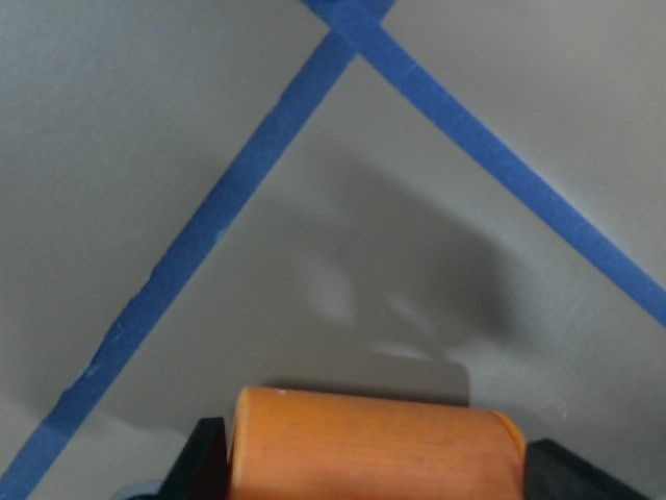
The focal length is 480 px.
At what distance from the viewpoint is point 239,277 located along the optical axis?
0.146 meters

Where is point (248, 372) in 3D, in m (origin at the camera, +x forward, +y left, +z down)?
(0.153, 0.028, 0.038)

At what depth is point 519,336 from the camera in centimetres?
16.7

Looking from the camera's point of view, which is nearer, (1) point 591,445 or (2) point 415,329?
(2) point 415,329

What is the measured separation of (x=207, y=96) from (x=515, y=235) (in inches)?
4.15

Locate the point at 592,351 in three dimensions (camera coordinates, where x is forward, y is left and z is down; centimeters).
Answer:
(17.3, -9.2, 3.6)

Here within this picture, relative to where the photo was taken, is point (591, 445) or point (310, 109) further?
point (591, 445)

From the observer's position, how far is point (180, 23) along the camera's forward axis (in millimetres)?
131

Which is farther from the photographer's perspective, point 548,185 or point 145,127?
point 548,185

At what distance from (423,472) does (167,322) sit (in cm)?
8.5

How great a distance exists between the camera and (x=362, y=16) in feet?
0.454

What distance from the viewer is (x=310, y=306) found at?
15.1 cm

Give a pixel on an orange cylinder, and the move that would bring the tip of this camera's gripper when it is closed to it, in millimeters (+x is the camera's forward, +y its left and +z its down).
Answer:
(374, 444), offset (-29, 2, -5)

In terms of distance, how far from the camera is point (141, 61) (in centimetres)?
13.1

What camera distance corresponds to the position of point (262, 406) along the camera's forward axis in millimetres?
134

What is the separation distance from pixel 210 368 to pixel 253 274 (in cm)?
3.3

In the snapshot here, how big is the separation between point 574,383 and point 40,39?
7.86 inches

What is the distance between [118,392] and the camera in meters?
0.147
